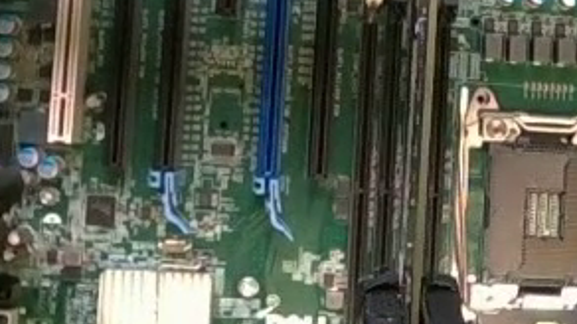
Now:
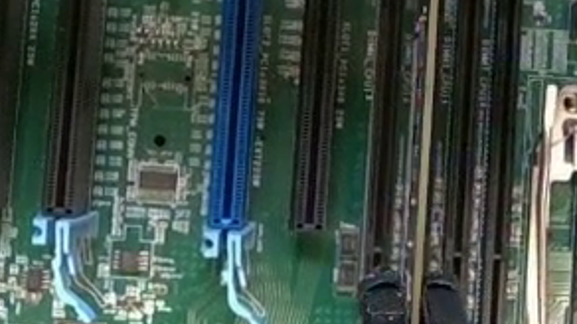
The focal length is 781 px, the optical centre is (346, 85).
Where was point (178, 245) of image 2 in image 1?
[236, 190]
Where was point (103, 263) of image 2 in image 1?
[189, 202]
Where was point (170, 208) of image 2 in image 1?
[230, 167]
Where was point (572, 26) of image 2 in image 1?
[482, 50]
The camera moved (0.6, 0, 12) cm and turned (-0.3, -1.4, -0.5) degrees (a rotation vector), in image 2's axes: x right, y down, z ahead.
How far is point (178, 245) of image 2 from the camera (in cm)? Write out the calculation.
Match in image 1: (236, 190)
Lens distortion: small
Corrected for the turn = (236, 190) rotated by (0.3, 1.4, 0.5) degrees = (255, 185)
Parallax in x = 255 - 178 = 77 px
Pixels from centre = 255 - 346 = -91 px
Depth = (focal length * move right - pixels from centre * move ahead) / parallax = (781 * 0.6 - (-91) * 12) / 77 = (468.6 - (-1092)) / 77 = 1560.6 / 77 = 20.3 cm
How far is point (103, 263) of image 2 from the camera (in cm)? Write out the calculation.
Match in image 1: (189, 202)
Lens distortion: small
Corrected for the turn = (189, 202) rotated by (0.3, 1.4, 0.5) degrees = (208, 196)
Parallax in x = 208 - 103 = 105 px
Pixels from centre = 208 - 346 = -138 px
Depth = (focal length * move right - pixels from centre * move ahead) / parallax = (781 * 0.6 - (-138) * 12) / 105 = (468.6 - (-1656)) / 105 = 2124.6 / 105 = 20.2 cm
